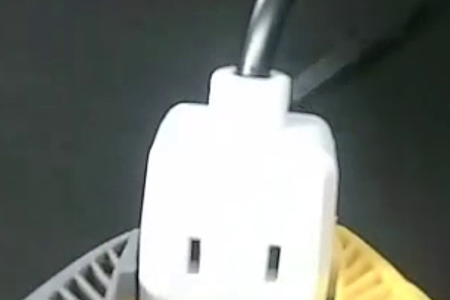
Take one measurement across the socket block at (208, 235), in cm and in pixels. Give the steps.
Real span ≈ 3.1 cm
Edges: (141, 228), (331, 250)
Span in the image = sqrt((331 - 141)^2 + (250 - 228)^2) = 191 px
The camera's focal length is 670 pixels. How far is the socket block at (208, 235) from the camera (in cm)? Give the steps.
Distance from the camera = focal length * real span / span in the image = 670 * 3.1 / 191 = 10.9 cm
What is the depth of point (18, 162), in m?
0.236
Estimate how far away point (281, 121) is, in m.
0.110
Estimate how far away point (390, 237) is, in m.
0.196
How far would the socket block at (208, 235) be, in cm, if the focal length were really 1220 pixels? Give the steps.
Distance from the camera = focal length * real span / span in the image = 1220 * 3.1 / 191 = 19.8 cm
